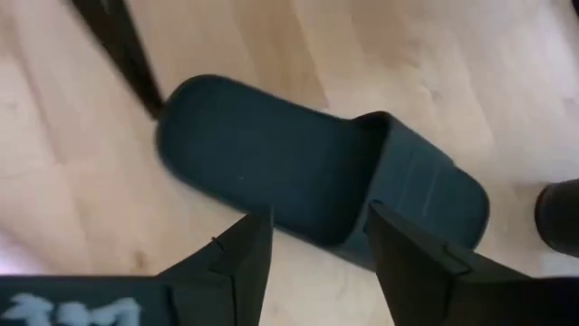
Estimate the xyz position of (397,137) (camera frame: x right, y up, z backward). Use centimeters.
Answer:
(6.2, 1.5, -17.0)

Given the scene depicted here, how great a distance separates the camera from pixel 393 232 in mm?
81

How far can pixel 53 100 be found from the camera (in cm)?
18.4

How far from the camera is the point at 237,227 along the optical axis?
81mm

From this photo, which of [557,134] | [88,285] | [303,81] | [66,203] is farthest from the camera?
[557,134]

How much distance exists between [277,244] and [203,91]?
0.115m

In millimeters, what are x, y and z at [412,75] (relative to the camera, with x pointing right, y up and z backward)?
(104, 74, -247)

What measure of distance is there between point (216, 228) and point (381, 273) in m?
0.132

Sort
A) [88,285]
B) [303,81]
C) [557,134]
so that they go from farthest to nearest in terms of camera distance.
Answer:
[557,134] > [303,81] > [88,285]

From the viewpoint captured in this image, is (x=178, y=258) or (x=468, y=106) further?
(x=468, y=106)

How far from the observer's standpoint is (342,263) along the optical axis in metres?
0.212

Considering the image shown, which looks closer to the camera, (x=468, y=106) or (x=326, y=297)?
(x=326, y=297)

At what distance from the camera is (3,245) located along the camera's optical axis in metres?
0.168

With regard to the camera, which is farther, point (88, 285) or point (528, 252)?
point (528, 252)

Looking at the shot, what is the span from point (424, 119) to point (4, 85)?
0.964ft

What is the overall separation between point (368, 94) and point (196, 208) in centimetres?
15.6

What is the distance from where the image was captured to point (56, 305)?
0.115 ft

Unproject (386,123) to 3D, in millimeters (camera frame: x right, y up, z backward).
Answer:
(58, 24, -176)

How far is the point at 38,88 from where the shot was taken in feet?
0.601

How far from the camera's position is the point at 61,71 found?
18.7cm

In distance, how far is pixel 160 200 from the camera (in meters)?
0.191

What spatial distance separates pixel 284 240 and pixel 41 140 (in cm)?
16.6

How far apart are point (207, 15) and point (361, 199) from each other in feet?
0.557
